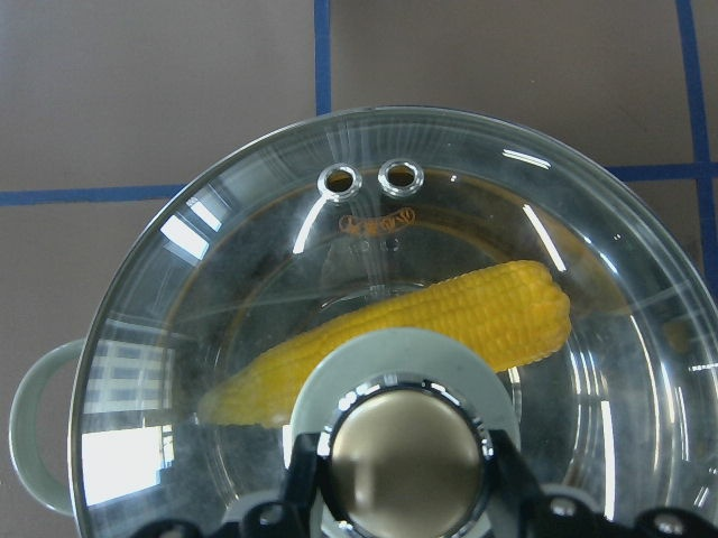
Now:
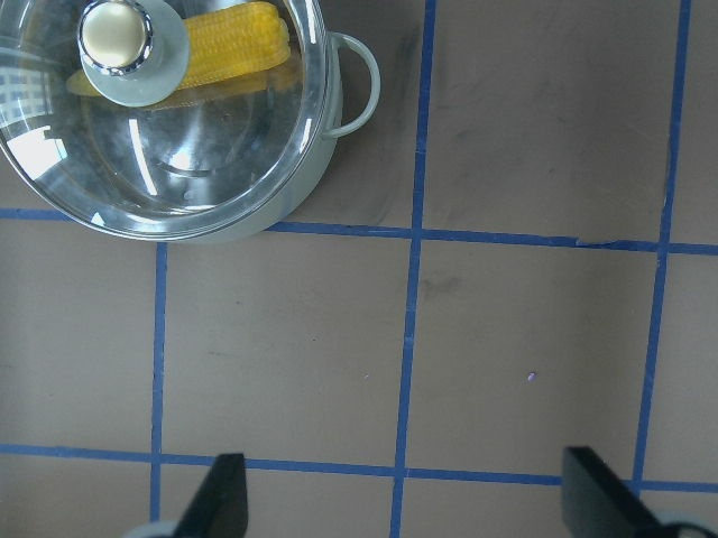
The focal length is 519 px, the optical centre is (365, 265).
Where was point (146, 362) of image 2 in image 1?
out of view
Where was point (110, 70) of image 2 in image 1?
out of view
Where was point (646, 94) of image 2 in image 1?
out of view
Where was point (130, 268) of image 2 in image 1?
out of view
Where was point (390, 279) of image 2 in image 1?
out of view
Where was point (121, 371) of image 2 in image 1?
out of view
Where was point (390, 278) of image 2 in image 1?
out of view
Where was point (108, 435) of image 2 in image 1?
out of view
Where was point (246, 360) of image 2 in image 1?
out of view
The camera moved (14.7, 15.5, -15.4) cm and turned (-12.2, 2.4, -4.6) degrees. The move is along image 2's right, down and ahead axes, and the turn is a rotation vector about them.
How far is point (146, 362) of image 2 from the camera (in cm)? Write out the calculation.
In image 1: out of view, so can't triangulate
Depth ≈ 50.6 cm
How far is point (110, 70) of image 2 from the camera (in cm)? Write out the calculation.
In image 1: out of view, so can't triangulate
Depth ≈ 28.6 cm
